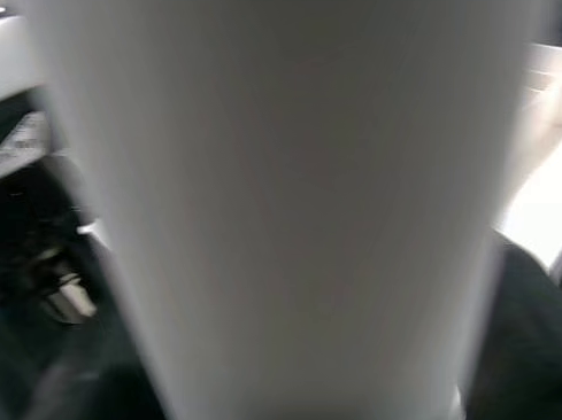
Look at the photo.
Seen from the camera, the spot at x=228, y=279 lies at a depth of 6.3 centimeters.
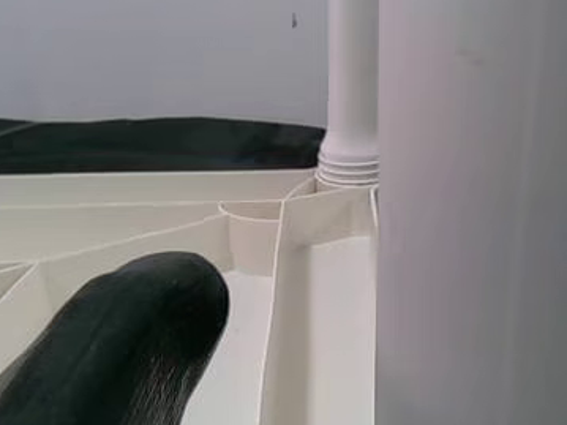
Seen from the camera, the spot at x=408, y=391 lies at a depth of 6.5 centimeters.
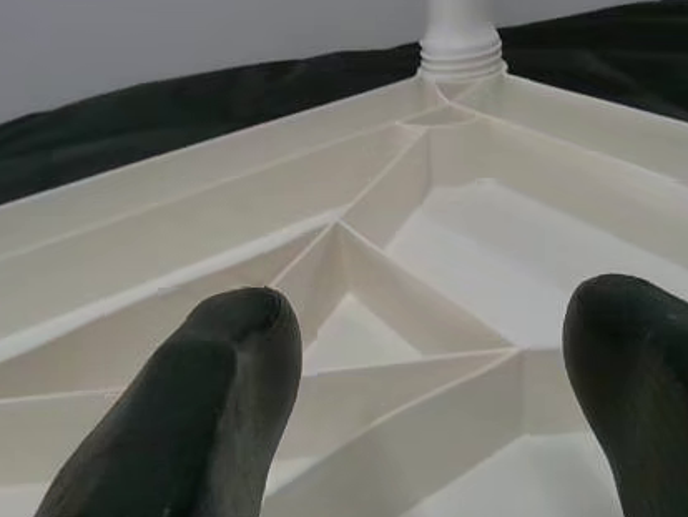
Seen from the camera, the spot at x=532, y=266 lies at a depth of 25.8 centimeters.
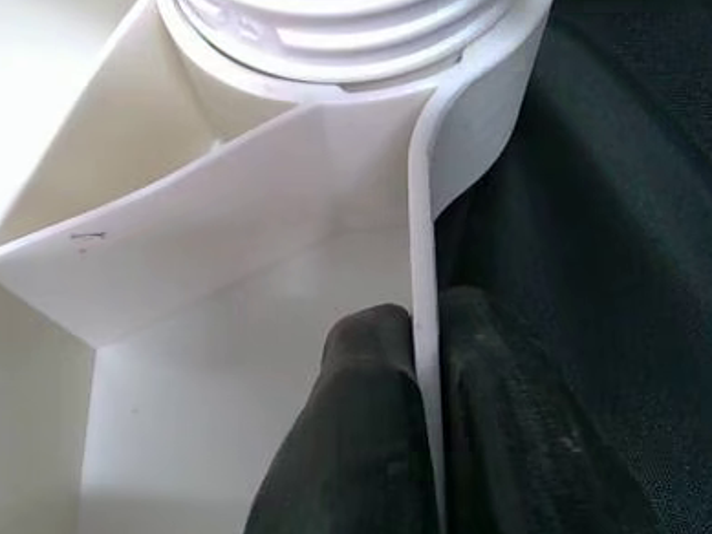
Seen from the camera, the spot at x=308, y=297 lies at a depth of 14.6 centimeters.
